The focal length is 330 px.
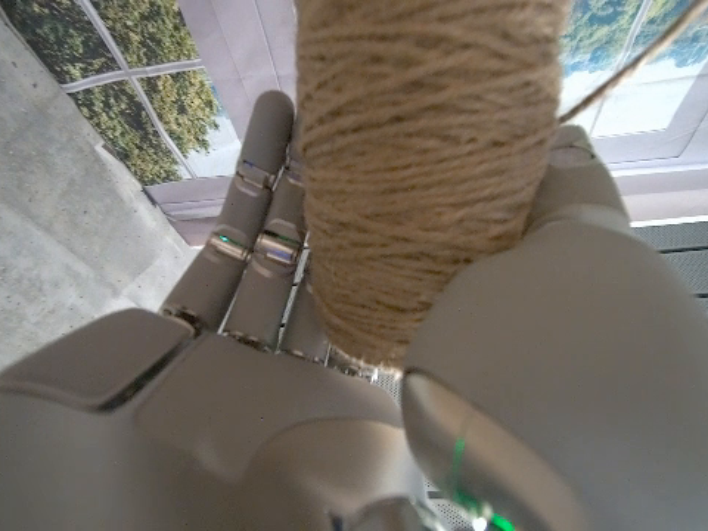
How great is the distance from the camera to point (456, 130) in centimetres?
6.5

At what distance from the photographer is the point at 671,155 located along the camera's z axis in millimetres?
600

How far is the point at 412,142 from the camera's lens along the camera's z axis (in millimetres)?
66

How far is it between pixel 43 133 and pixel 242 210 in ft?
2.292

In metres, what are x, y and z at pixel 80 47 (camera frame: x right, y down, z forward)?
(-0.399, -0.293, 0.471)

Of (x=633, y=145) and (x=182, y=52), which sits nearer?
(x=182, y=52)

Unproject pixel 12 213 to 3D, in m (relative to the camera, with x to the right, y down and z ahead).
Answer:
(-0.534, -0.075, 0.493)

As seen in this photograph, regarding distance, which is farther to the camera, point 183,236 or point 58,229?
point 183,236

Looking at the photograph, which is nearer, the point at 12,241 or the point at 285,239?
the point at 285,239

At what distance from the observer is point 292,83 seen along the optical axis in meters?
0.516

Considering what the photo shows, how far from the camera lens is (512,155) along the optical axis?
0.068m

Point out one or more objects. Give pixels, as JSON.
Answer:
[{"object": "spool", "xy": [416, 162]}]

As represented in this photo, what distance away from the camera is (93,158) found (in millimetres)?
648

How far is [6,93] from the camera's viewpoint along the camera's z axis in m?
0.502

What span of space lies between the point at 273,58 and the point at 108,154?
0.455m

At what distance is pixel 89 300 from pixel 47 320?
3.25 inches

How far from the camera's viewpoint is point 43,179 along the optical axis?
54.5 centimetres

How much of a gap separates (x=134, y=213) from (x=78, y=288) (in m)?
0.217
